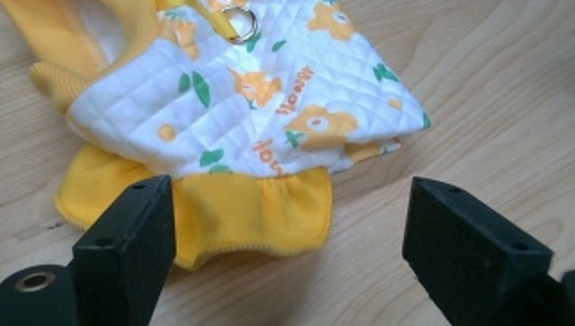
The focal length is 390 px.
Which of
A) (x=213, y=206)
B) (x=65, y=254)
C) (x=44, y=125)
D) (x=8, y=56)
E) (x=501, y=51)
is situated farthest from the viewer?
(x=501, y=51)

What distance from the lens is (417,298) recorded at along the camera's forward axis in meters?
0.153

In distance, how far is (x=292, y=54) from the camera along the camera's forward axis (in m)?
0.188

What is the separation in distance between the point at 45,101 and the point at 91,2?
0.053 m

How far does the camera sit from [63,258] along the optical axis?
13.8 cm

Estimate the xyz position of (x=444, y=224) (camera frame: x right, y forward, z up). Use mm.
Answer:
(32, 83, -13)

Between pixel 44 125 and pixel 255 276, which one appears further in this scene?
pixel 44 125

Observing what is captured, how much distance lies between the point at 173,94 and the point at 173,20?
0.048 metres

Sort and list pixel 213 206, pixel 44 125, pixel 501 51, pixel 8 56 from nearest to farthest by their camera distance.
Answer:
1. pixel 213 206
2. pixel 44 125
3. pixel 8 56
4. pixel 501 51

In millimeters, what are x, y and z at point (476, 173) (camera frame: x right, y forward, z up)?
(90, 195, -5)

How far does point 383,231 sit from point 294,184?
0.045 m

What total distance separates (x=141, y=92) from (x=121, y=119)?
0.038 ft

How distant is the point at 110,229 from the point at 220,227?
43 mm

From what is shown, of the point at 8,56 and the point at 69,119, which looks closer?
the point at 69,119

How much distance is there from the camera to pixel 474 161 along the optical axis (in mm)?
200

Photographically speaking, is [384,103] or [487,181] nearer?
[384,103]

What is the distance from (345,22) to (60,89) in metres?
0.136

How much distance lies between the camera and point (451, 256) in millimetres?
80

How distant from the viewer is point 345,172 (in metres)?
0.183

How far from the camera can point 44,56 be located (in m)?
0.172

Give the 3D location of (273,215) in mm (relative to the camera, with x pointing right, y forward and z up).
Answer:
(-5, 134, -18)

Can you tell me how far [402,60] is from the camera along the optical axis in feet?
0.780

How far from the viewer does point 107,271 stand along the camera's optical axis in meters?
0.062
